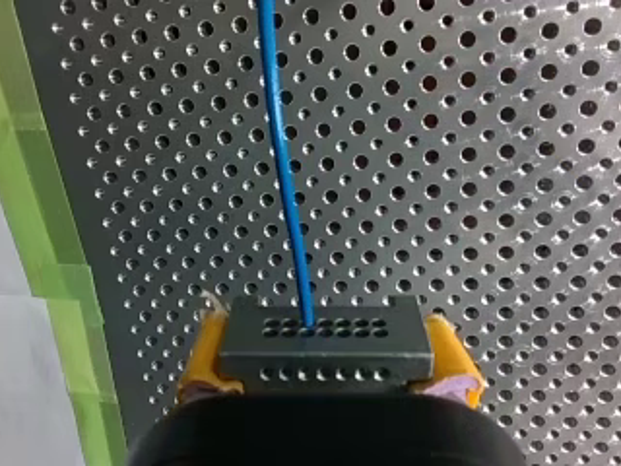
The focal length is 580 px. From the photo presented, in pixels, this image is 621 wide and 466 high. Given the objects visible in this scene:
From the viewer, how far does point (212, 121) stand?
348 millimetres

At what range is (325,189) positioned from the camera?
350 millimetres

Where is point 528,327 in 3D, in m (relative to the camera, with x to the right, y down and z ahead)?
(0.135, 0.058, 0.360)

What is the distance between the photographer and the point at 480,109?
316mm

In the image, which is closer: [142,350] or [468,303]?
[468,303]

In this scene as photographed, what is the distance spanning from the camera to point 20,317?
43.3cm

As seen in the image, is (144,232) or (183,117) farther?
(144,232)

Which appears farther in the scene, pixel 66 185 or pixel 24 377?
pixel 24 377

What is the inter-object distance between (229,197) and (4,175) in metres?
0.154

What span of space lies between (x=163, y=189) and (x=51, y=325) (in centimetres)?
14.8

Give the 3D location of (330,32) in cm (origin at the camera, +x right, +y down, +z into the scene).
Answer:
(1.1, -10.9, 32.0)

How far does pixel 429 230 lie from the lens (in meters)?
0.347

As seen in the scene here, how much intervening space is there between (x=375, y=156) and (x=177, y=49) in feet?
0.418

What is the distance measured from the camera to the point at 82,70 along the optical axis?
0.352 meters

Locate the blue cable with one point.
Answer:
[284, 166]

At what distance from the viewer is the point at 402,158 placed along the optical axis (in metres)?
0.335

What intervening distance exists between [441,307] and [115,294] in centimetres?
22.2

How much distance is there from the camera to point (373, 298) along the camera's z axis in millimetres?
371

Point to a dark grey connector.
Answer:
(325, 336)
